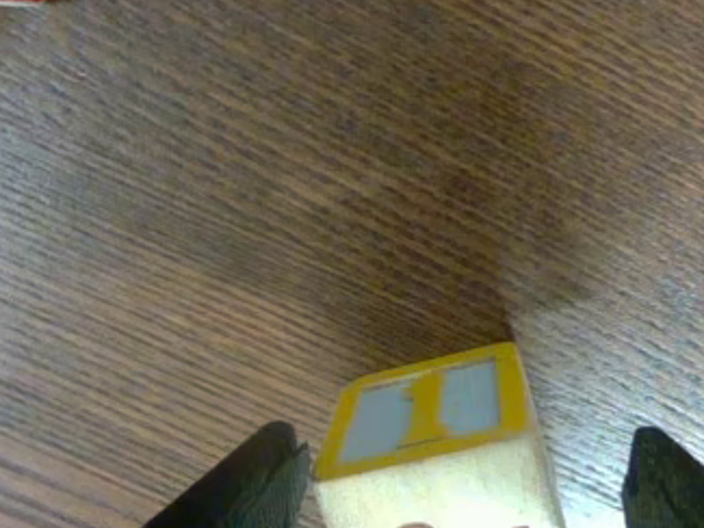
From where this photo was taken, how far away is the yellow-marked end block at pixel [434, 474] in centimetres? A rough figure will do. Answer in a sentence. The camera is separated from the yellow-marked end block at pixel [434, 474] by 9 centimeters.
